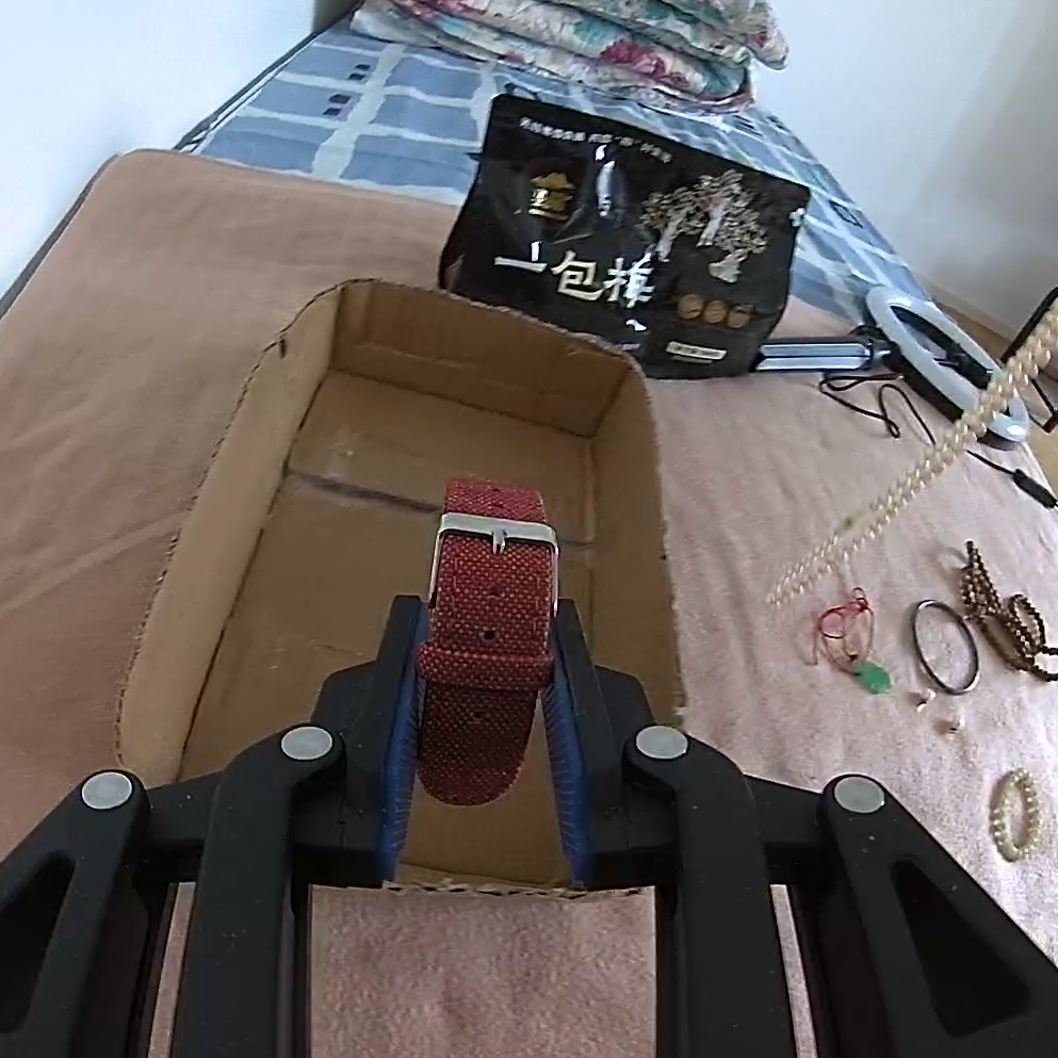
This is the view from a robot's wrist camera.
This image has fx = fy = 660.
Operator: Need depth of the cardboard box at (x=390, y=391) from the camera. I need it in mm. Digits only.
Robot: 352
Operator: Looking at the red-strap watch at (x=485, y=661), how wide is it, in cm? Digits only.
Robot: 1.9
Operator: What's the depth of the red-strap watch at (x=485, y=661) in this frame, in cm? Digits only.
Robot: 9.6
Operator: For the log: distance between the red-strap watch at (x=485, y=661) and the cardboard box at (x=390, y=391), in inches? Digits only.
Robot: 10.6
